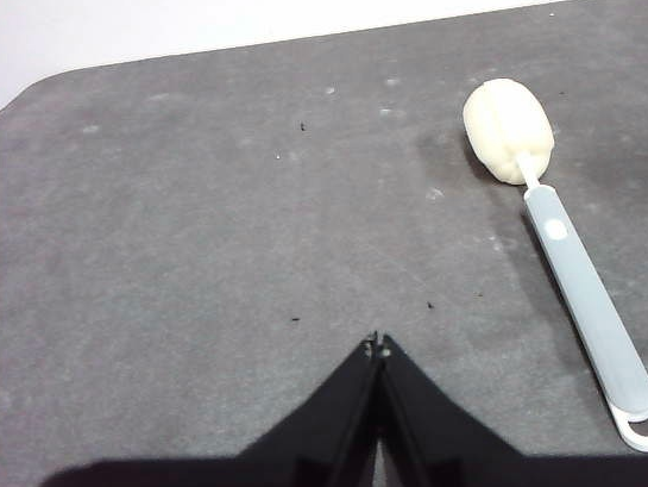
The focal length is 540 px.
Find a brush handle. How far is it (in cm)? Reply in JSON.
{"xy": [634, 401], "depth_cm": 21.6}
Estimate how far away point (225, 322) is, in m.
0.292
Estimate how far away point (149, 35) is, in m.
0.670
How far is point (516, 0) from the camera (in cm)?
70.1
